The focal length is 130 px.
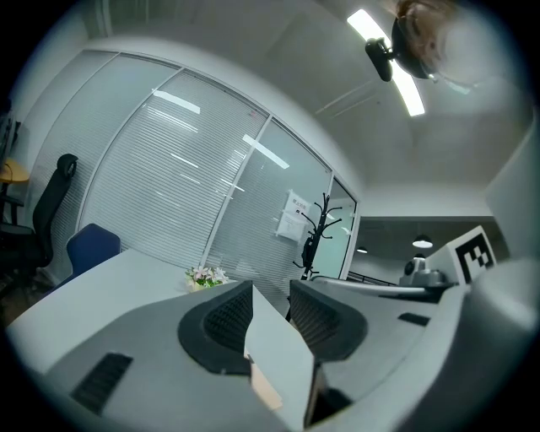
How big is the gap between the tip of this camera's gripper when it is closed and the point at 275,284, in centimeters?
121.8

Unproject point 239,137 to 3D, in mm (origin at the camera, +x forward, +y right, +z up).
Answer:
(979, -277, 684)

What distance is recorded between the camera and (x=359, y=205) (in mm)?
2001

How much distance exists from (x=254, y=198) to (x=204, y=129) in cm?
70.9

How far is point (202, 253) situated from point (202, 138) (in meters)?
0.88

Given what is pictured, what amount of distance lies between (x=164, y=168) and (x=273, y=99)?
1.36 metres

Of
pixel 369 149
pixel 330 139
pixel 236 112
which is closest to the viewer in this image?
pixel 236 112

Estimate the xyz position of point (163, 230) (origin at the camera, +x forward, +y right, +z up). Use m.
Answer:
(0.711, -0.738, -0.102)

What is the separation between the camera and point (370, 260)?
188.19 inches

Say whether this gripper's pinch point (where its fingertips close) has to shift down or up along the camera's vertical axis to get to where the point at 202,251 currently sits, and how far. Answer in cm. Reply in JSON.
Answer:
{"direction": "down", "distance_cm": 21.1}

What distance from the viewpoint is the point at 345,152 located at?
1.81m

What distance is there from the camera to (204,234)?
2.815ft

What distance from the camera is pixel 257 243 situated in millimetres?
1068

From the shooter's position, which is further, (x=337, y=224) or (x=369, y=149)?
(x=369, y=149)

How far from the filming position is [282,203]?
1.19 meters

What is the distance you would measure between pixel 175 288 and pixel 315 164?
169.8 centimetres

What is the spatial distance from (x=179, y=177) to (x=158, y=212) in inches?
11.07

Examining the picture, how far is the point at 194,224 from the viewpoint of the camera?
0.82 meters

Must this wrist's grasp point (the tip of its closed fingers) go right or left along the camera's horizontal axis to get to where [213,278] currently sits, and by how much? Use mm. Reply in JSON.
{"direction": "left", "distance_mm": 281}

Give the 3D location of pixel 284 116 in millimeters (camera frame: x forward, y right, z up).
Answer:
(1227, 154, 1131)

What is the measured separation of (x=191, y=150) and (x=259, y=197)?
2.168 ft

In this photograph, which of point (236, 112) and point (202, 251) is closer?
point (202, 251)

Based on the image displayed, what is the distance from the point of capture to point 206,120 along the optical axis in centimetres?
82.9

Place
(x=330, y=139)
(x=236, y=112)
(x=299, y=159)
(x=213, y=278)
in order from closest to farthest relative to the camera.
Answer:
1. (x=213, y=278)
2. (x=236, y=112)
3. (x=299, y=159)
4. (x=330, y=139)

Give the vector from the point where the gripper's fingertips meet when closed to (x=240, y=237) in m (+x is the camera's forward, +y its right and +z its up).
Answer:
(0.888, -0.252, -0.122)

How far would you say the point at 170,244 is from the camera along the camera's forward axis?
2.405 feet

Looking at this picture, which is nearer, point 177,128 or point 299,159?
point 177,128
